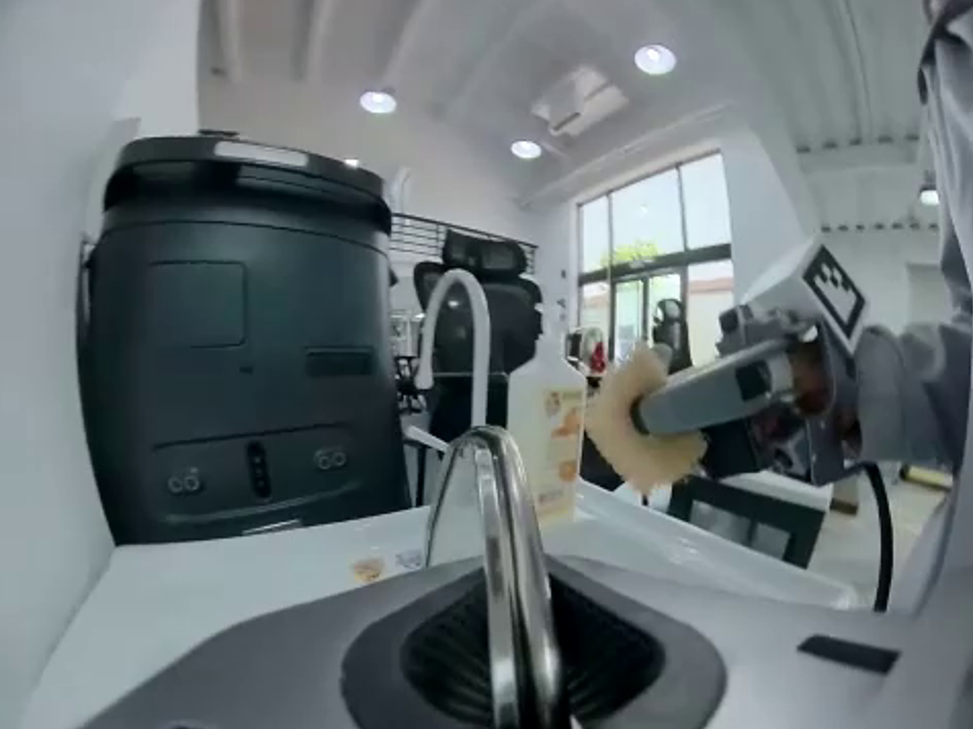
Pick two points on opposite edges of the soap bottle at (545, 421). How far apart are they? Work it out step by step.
Physical size: about 27.6 cm
Opposite edges: (541, 525), (550, 324)
Size in pixels = sqrt((550 - 541)^2 + (525 - 324)^2) = 201 px
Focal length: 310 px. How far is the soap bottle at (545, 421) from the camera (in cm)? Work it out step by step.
Distance = focal length * physical size / size in pixels = 310 * 27.6 / 201 = 42.6 cm
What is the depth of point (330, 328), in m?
0.452
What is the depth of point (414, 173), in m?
4.829
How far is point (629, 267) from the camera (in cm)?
549.7
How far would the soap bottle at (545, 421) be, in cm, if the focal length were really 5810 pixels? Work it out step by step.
Distance = focal length * physical size / size in pixels = 5810 * 27.6 / 201 = 797.8 cm
